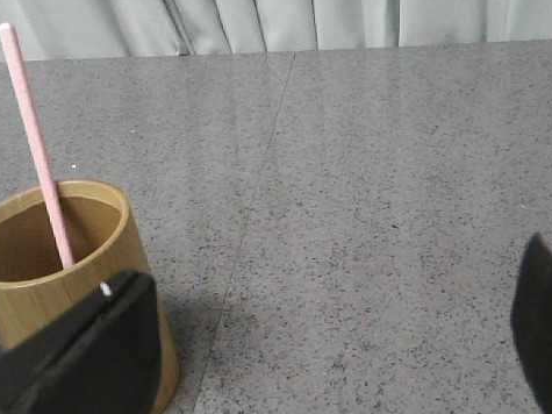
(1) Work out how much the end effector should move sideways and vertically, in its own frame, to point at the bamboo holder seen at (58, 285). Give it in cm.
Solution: left 12.2 centimeters, down 7.7 centimeters
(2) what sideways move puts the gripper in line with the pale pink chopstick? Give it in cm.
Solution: left 15.6 centimeters
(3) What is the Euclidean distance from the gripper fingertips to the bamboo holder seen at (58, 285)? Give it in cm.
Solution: approx. 18.9 centimeters
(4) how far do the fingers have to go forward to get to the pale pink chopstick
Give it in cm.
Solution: approx. 18.8 centimeters
